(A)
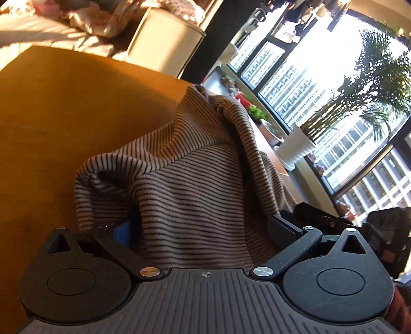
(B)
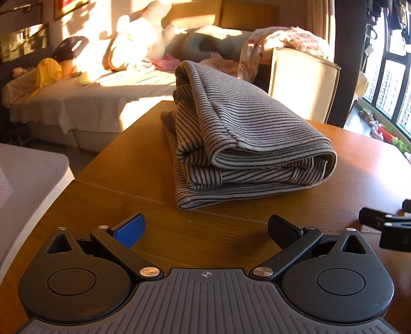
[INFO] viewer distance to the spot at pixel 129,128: 0.29 meters
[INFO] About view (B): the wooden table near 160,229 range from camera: 0.15 meters
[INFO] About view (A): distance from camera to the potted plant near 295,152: 1.76 meters
